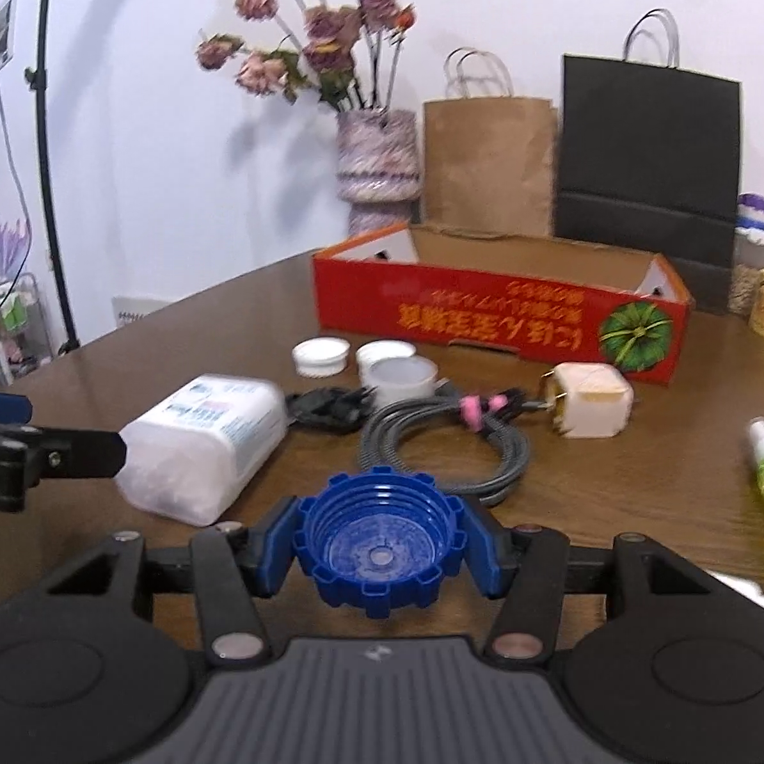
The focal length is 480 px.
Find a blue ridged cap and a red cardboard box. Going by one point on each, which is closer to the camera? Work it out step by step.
Blue ridged cap: at (380, 537), depth ~ 13.5 cm
Red cardboard box: at (551, 300), depth ~ 34.9 cm
Compare the depths: 13.5 < 34.9
Answer: blue ridged cap
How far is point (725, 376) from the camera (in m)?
0.352
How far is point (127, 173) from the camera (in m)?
1.028
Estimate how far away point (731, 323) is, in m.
0.490
